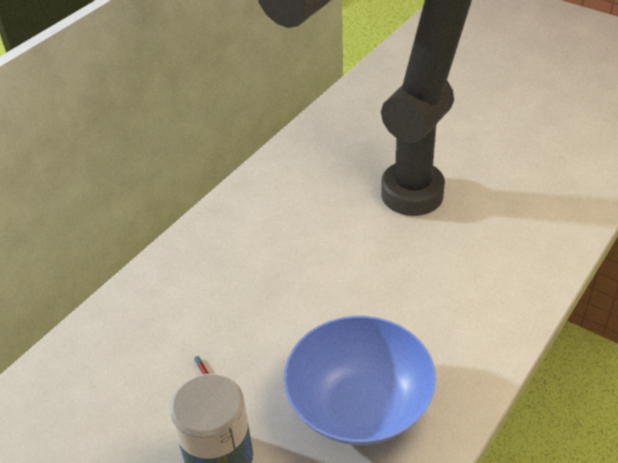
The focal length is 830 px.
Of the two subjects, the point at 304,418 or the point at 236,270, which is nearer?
the point at 304,418

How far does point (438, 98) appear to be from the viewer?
1.044 meters

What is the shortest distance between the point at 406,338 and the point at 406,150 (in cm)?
27.8

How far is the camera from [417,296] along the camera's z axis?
3.470ft

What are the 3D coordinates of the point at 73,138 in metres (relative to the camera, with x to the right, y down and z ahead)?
(-0.390, -0.154, 1.382)

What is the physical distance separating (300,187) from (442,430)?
1.456ft

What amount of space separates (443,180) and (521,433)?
3.059 feet

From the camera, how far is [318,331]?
960mm

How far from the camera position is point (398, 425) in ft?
2.968

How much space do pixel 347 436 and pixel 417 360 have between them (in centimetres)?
11.9

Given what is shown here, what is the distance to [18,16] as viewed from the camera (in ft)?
8.073

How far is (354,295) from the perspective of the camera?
106.3cm

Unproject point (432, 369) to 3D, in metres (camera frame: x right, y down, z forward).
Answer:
(0.137, 0.153, 0.910)

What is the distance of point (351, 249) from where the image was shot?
1.122 m

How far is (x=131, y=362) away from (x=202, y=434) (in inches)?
9.08

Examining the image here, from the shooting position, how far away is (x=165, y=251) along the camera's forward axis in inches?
44.68

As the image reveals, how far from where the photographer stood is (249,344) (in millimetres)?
1015

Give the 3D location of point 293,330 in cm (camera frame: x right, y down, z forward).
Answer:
(-1.9, 12.3, 102.8)

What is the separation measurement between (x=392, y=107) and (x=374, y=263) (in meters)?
0.207
